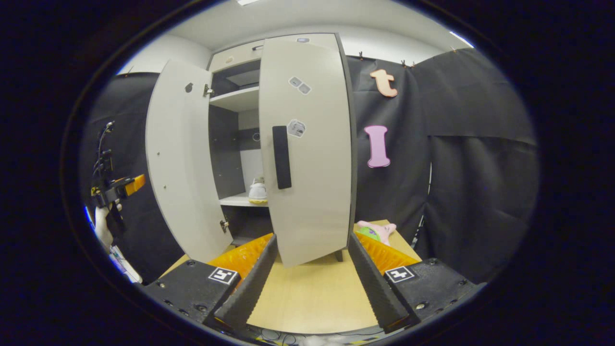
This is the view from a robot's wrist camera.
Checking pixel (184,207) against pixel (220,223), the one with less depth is pixel (184,207).
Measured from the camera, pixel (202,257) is 34.2 cm away.
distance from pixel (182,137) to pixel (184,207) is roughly 23.2 cm
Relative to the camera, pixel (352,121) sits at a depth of 41.8 cm.
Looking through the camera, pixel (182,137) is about 32.1 cm away.
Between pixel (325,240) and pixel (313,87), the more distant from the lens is pixel (325,240).
